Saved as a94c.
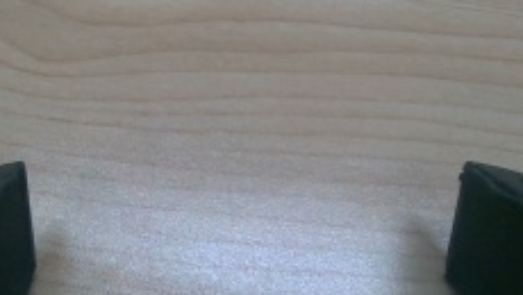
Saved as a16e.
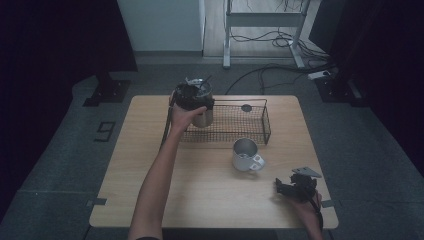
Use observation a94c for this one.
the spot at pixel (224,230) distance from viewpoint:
11 cm.
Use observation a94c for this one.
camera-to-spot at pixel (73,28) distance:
13 cm.
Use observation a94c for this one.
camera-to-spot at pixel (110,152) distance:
11 cm.
